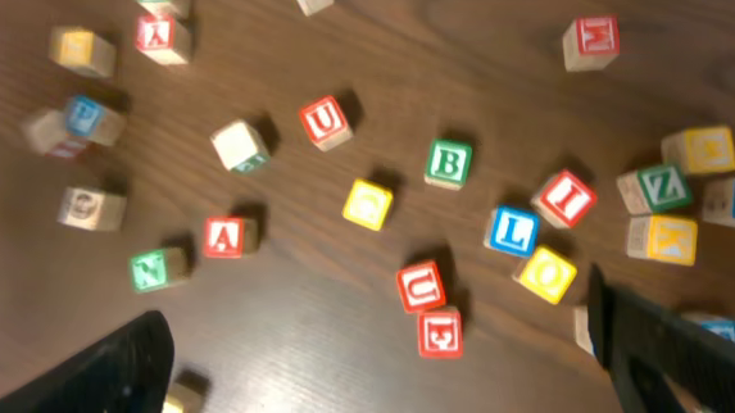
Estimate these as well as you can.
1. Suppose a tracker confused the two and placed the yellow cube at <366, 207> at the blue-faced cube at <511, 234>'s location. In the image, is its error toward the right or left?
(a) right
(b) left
a
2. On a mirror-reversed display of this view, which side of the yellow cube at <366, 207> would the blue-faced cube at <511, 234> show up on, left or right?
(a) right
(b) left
b
